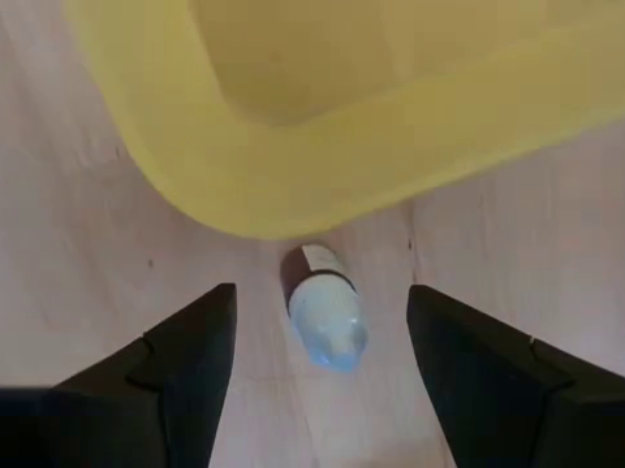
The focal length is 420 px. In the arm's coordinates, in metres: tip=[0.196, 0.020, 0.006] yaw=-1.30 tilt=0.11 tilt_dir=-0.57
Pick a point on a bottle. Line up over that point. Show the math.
Bottle: pixel (326, 312)
Where the gripper would land: (327, 303)
Error right in the image ~ -0.002 m
Error up in the image ~ 0.005 m (as if seen from straight overhead; perspective puts the point's pixel below the landing spot)
Image right, in the arm's axes = (cos(yaw), sin(yaw)) = (cos(-1.30), sin(-1.30)) = (0.267, -0.964)
Image up, in the arm's axes = (-sin(yaw), cos(yaw)) = (0.964, 0.267)
Move = error right * image right + error up * image up = -0.002 * (0.267, -0.964) + 0.005 * (0.964, 0.267) = (0.004, 0.003) m
Target = tip + move = (0.196, 0.020) + (0.004, 0.003) = (0.200, 0.023) m
Distance to move = sqrt(0.004**2 + 0.003**2) = 0.005 m
Already lined up (within 0.02 m)? 0.005 < 0.02, so yes
